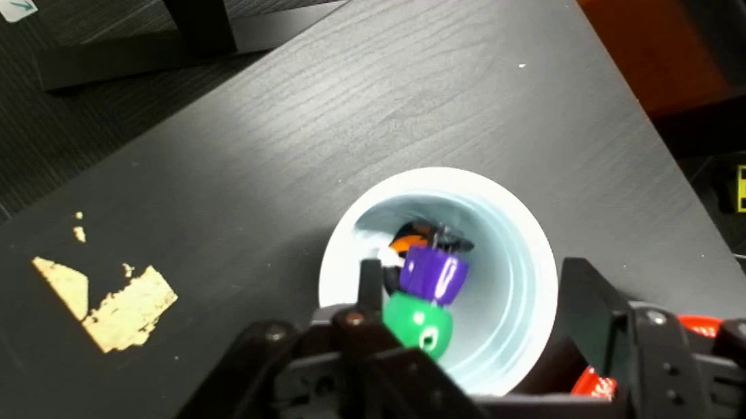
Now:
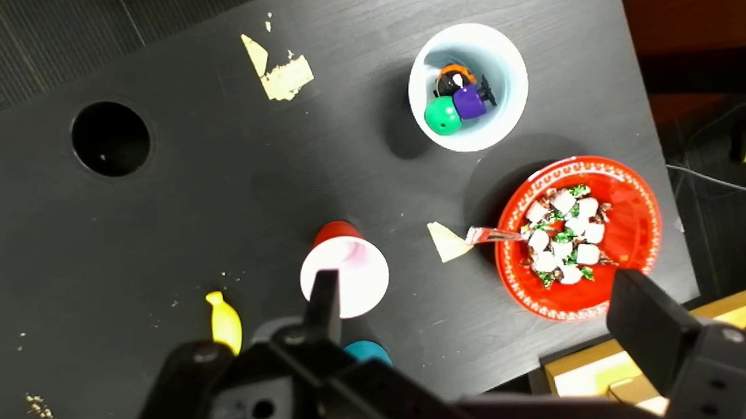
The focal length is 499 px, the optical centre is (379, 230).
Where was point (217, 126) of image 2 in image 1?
out of view
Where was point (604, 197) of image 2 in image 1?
hidden
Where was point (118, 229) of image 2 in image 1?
out of view
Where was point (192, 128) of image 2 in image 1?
out of view
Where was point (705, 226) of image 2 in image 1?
hidden
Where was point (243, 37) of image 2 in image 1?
[38, 261]
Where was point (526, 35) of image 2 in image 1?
[502, 153]
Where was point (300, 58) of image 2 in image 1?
[148, 272]
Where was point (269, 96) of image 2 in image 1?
[104, 348]
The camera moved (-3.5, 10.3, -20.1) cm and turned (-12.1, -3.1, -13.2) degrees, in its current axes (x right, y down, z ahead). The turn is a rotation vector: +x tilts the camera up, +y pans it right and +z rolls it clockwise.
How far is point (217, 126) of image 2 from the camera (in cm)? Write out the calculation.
In image 1: out of view, so can't triangulate
Depth ≈ 49.5 cm
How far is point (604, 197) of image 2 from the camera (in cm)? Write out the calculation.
In image 1: hidden, so can't triangulate
Depth ≈ 53.6 cm
